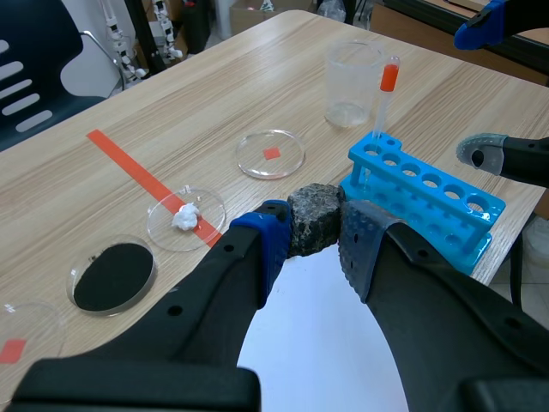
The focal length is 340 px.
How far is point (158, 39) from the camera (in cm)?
174.2
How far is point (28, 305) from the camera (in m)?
0.328
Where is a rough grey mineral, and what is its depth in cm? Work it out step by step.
Position in the image: (315, 205)
Edges: (315, 184), (316, 251)
Span in pixels = √((316 - 315)² + (251 - 184)²) = 67 px
True span ≈ 3.0 cm
Depth = focal length × true span / span in pixels = 340 × 3.0 / 67 = 15.2 cm
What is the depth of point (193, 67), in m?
0.605
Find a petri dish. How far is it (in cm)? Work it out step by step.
Position in the image: (271, 154)
Edges: (237, 154), (304, 154)
Span in pixels = 304 - 237 = 67 px
True span ≈ 8.9 cm
Depth = focal length × true span / span in pixels = 340 × 8.9 / 67 = 45.2 cm
